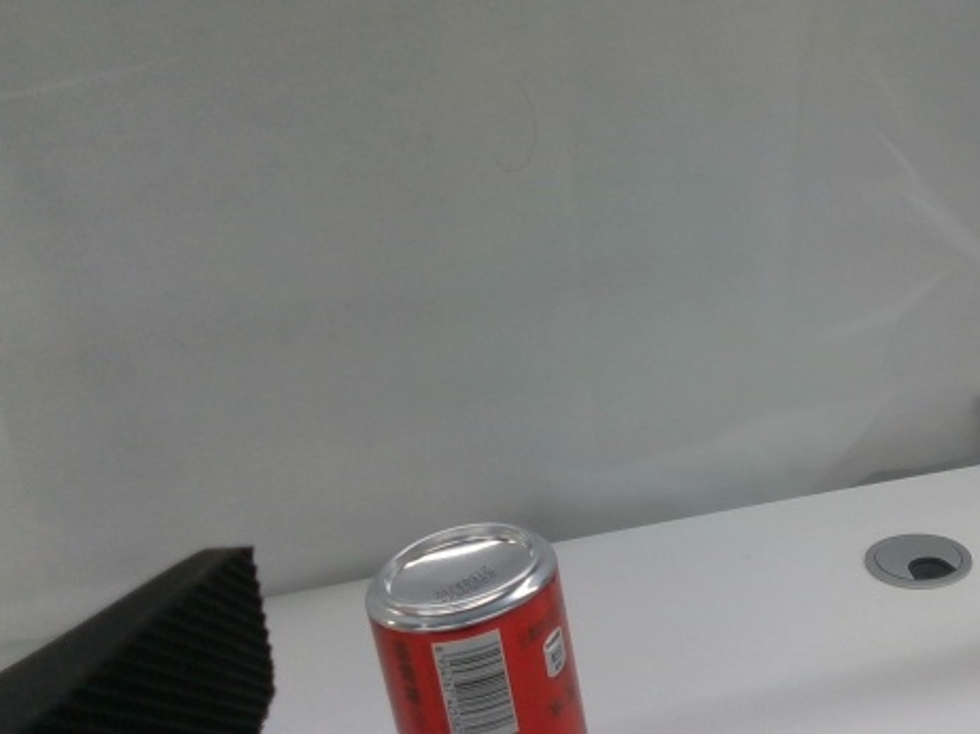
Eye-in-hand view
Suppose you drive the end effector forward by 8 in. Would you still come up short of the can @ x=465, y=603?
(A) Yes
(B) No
(B) No
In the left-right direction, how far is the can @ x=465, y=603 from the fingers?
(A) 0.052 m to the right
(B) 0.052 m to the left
(B) 0.052 m to the left
